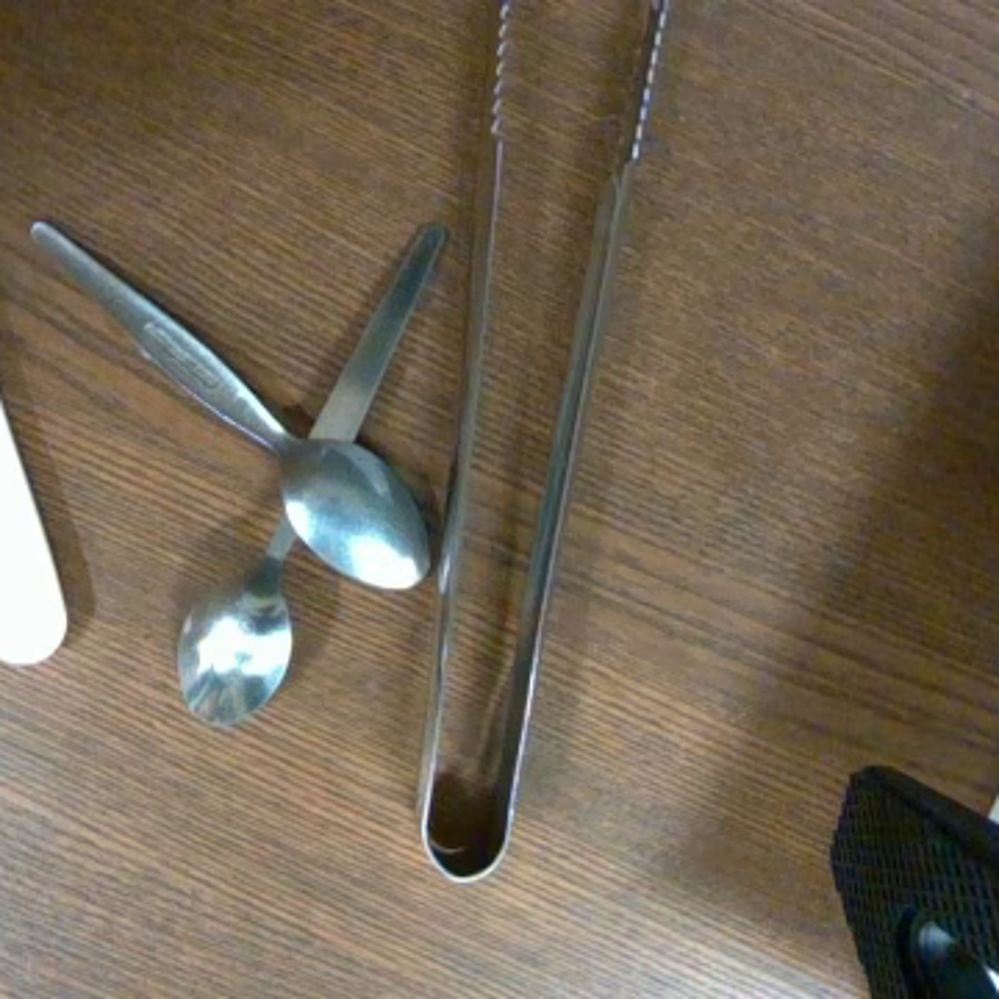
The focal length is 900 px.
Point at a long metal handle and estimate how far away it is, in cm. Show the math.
Location: (170, 345)
Edges: (33, 231), (287, 443)
Size in pixels = √((287 - 33)² + (443 - 231)²) = 331 px
Actual size ≈ 8.5 cm
Depth = focal length · actual size / size in pixels = 900 · 8.5 / 331 = 23.1 cm
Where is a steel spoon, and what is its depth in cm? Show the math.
Location: (353, 517)
Edges: (113, 272), (419, 579)
Size in pixels = √((419 - 113)² + (579 - 272)²) = 433 px
Actual size ≈ 11.1 cm
Depth = focal length · actual size / size in pixels = 900 · 11.1 / 433 = 23.1 cm
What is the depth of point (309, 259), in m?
0.234
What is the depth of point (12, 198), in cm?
23.2
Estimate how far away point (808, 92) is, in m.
0.240
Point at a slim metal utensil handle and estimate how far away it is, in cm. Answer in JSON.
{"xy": [473, 858], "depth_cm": 23.1}
